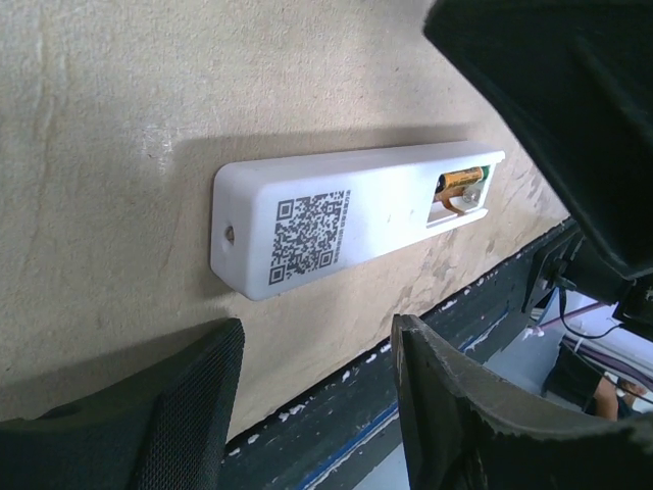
So how far away from us is point (170, 315) in this picture? Use cm. Format: JSON
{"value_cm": 13.0}
Please tell me whether point (483, 154) or point (223, 121) is farther from the camera. Format: JSON
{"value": "point (483, 154)"}
How far back from the lens is point (432, 453)? Use cm. Format: JSON
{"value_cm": 10.1}
